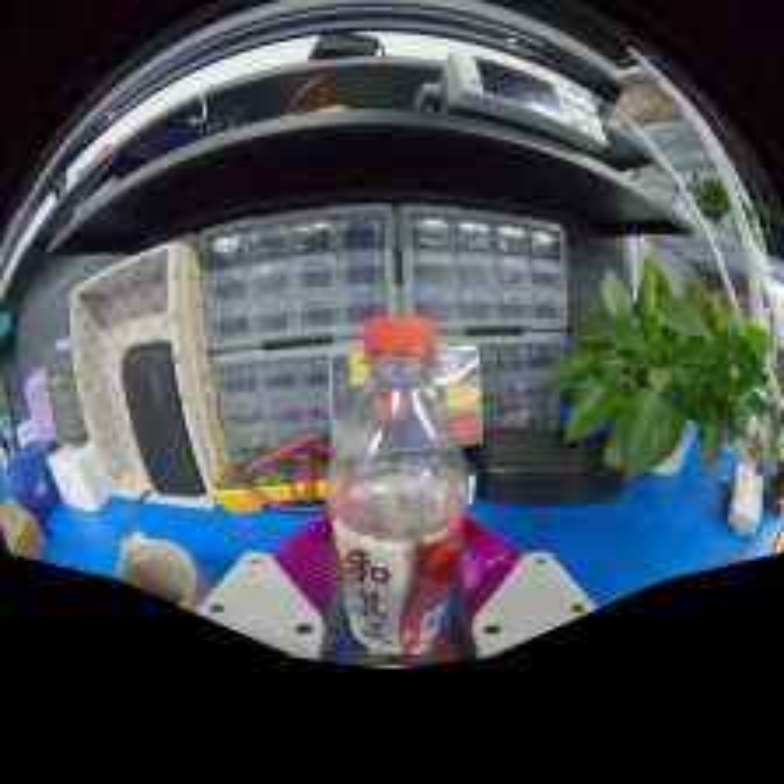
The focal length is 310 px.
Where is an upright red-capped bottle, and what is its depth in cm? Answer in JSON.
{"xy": [397, 491], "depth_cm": 9.3}
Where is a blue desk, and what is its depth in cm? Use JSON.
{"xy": [614, 533], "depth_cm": 25.3}
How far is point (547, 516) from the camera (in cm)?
31.4
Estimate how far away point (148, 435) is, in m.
0.302
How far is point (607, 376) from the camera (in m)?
0.312
